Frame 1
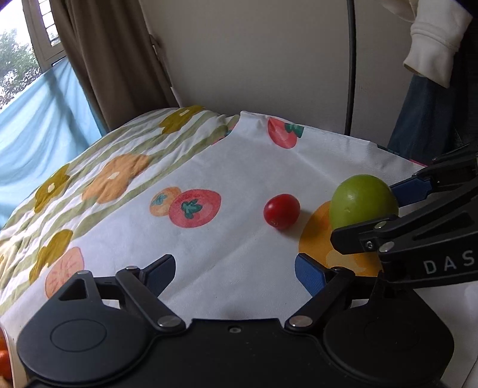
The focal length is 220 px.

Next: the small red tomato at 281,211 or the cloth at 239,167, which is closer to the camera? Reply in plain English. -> Between the small red tomato at 281,211 and the cloth at 239,167, the one closer to the camera is the small red tomato.
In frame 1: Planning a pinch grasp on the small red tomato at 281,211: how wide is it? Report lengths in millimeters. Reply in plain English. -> For the small red tomato at 281,211, the width is 30 millimetres.
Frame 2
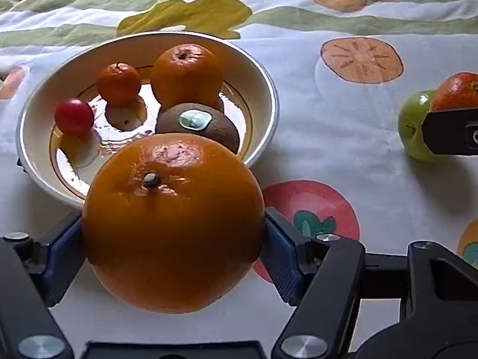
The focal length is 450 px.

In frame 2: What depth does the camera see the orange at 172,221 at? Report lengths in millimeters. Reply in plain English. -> The orange at 172,221 lies at roughly 117 millimetres from the camera.
